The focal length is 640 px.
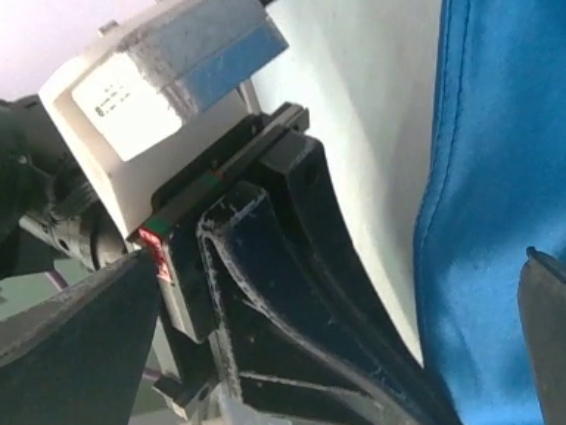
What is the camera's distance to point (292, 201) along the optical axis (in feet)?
0.657

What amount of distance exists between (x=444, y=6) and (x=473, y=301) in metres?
0.088

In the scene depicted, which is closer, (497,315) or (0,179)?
(497,315)

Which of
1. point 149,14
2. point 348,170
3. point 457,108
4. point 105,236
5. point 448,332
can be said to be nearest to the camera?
point 149,14

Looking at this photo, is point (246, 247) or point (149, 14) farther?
point (246, 247)

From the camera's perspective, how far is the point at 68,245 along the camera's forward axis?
245 millimetres

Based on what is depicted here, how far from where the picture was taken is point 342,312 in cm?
21.4

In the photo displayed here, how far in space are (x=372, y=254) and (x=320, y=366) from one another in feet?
0.263

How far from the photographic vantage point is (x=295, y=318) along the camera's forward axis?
0.668 ft

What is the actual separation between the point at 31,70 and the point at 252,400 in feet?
2.002

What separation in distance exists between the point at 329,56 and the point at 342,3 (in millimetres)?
32

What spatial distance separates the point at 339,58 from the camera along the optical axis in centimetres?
29.4

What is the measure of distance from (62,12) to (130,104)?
1.954 feet

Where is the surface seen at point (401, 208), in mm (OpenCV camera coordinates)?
(48, -2, 253)

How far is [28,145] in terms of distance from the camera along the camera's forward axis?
22.8 cm

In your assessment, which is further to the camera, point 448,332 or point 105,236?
point 105,236

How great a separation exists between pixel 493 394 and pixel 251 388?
0.090 m

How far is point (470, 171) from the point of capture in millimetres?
178

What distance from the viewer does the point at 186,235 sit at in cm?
18.8

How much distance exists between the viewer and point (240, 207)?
18.9 centimetres

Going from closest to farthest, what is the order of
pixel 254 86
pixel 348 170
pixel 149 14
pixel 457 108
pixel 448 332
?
pixel 149 14 < pixel 457 108 < pixel 448 332 < pixel 348 170 < pixel 254 86

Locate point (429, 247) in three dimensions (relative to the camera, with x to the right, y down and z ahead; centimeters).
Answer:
(4.8, 1.1, 20.2)

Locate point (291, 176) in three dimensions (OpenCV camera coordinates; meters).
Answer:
(0.003, -0.011, 0.199)
